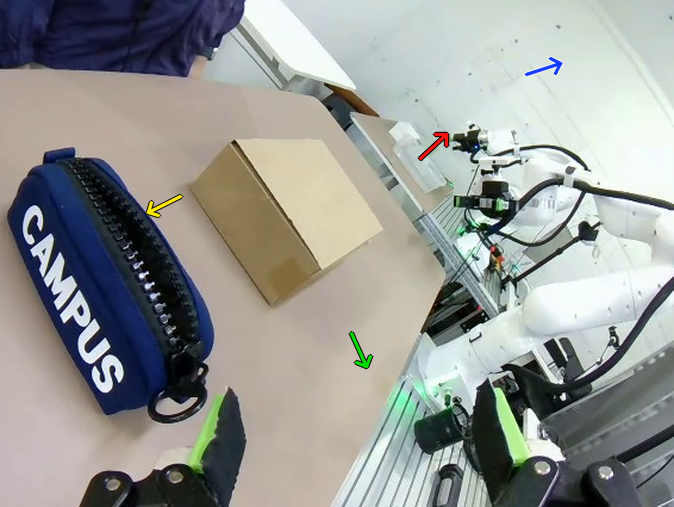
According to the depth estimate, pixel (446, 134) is 3.29 m from the camera.
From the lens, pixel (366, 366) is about 0.59 m away.
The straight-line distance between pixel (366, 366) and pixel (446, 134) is 3.03 m.
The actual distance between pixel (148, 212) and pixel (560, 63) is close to 3.38 m.
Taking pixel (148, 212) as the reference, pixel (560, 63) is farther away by 2.37 m.
